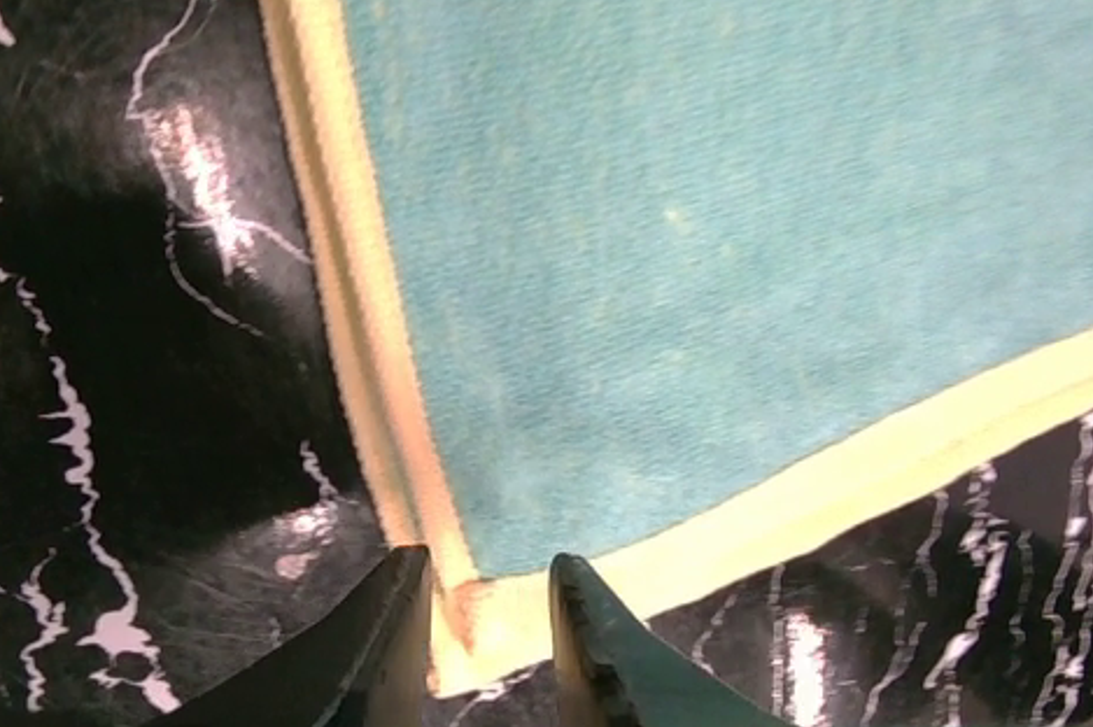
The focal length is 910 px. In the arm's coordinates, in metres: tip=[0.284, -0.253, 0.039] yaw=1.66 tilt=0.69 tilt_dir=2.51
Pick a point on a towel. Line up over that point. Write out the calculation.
Towel: at (732, 215)
Going straight down, the gripper lands at: (424, 523)
Gap right in the picture ≈ 0.061 m
Gap up in the picture ≈ 0.055 m
Picture right, in the arm's axes = (cos(yaw), sin(yaw)) = (cos(1.66), sin(1.66)) = (-0.089, 0.996)
Picture up, in the arm's axes = (-sin(yaw), cos(yaw)) = (-0.996, -0.089)
Move = gap right · picture right + gap up · picture up = 0.061 · (-0.089, 0.996) + 0.055 · (-0.996, -0.089) = (-0.060, 0.056) m
Target = tip + move = (0.284, -0.253) + (-0.060, 0.056) = (0.224, -0.197) m
Distance to move = √((-0.060)² + 0.056²) = 0.082 m
Lined up before the move (within 0.02 m)? 0.082 ≥ 0.02, so no
